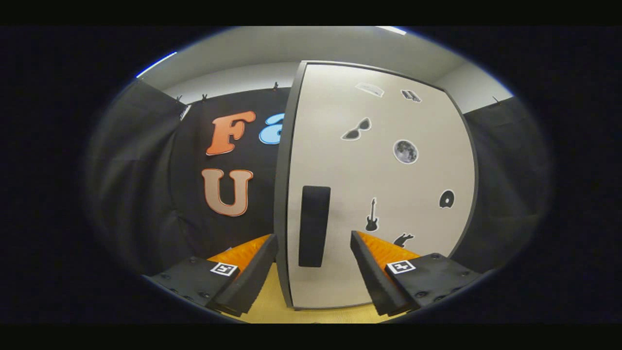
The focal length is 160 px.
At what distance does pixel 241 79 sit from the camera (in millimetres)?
1072

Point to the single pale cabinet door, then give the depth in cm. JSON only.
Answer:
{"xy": [389, 184], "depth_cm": 22.1}

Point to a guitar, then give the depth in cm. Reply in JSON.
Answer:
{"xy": [371, 219], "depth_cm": 22.0}

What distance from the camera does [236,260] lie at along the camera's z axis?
0.087m

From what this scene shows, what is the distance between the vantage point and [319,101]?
0.228 m

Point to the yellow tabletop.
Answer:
[272,304]

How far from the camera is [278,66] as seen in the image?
3.597ft

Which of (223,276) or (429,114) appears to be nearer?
(223,276)

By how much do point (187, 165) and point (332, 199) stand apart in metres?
1.036

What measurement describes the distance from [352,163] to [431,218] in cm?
18.7

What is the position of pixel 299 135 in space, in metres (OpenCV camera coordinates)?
(-0.022, -0.077, 0.222)

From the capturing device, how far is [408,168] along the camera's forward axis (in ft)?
0.731

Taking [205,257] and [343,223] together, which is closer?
[343,223]

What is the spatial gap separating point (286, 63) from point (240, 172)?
1297mm

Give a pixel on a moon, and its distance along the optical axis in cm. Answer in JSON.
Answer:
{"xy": [405, 151], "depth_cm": 22.4}

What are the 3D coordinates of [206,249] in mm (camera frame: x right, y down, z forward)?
(-698, 507, 765)

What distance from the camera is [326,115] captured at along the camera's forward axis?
22.6cm

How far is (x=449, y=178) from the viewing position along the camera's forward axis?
223mm

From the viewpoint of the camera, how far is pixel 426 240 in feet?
0.726

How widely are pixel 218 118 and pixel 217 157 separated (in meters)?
0.324

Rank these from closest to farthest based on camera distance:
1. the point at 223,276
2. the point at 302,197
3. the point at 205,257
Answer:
the point at 223,276 → the point at 302,197 → the point at 205,257
